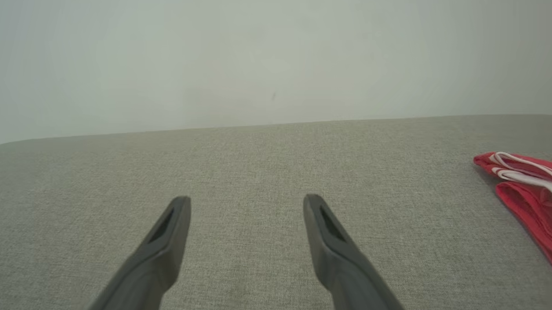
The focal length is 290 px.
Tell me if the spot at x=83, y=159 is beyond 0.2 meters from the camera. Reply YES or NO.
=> YES
